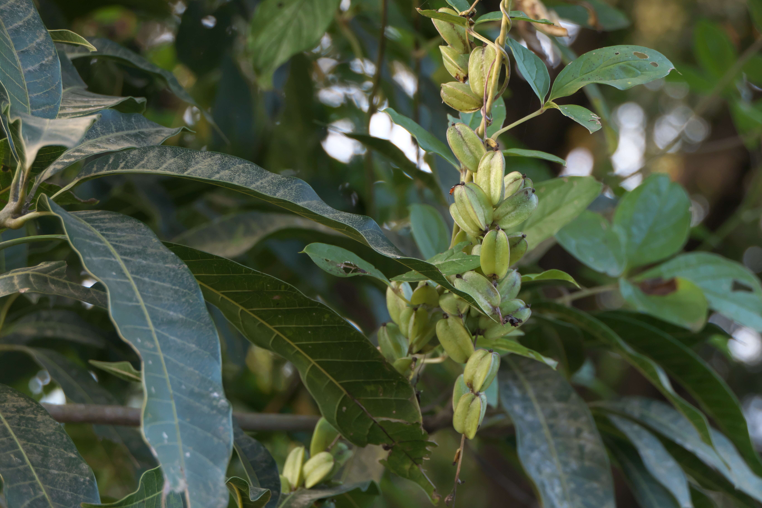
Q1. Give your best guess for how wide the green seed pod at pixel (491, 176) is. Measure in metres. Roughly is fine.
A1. 0.01 metres

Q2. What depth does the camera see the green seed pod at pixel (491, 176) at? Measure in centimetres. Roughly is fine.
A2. 26 centimetres

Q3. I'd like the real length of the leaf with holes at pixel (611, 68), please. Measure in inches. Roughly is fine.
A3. 2 inches

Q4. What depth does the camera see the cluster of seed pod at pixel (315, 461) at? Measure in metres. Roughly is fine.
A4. 0.31 metres

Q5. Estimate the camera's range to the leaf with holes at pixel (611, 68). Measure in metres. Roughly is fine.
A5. 0.27 metres

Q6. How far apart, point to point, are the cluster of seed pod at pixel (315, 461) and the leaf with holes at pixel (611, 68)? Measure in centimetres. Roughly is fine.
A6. 21 centimetres

